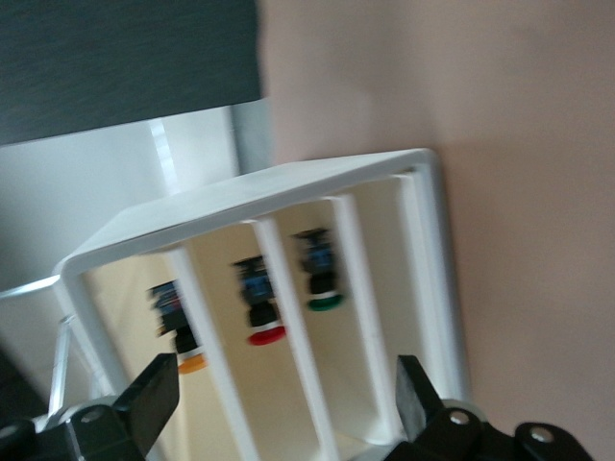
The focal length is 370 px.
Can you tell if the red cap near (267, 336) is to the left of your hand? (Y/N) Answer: Y.
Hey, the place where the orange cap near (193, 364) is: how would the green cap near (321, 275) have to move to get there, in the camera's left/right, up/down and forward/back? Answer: Left by 10.8 cm, down by 6.8 cm, back by 5.6 cm.
